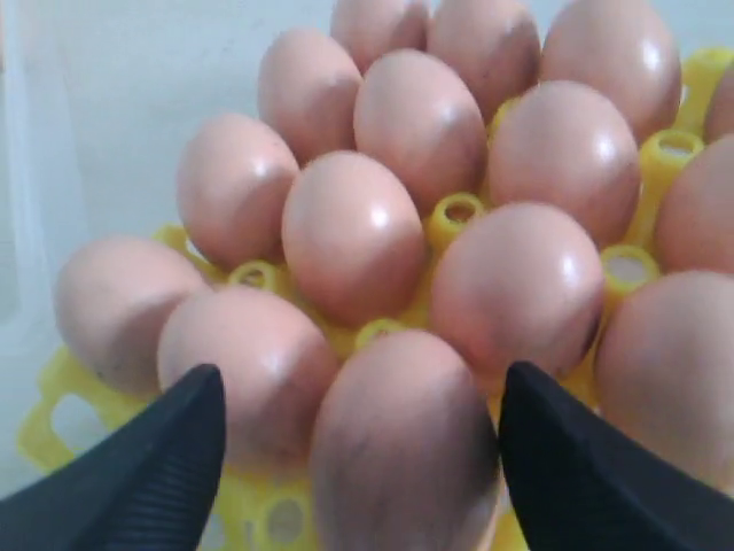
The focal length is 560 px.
**How far is the egg @ [401, 459] from where the picture was taken? No need to be exact.**
About 11 centimeters.

**Tell me the distance from the viewpoint to point [67, 406]. No need to be exact.**
About 21 centimeters.

**Does point [708, 362] appear closer to the camera than point [474, 152] in this picture? Yes or no?**
Yes.

